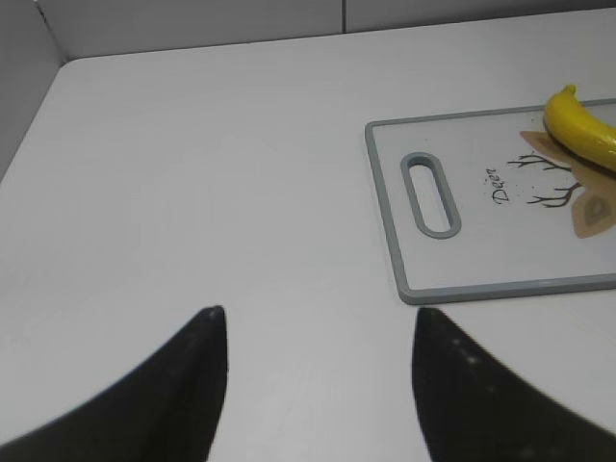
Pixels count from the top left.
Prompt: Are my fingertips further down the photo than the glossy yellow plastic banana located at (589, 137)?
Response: Yes.

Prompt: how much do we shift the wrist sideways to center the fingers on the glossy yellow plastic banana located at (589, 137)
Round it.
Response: Right: 25 cm.

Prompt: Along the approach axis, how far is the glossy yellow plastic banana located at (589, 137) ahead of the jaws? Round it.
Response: 34 cm.

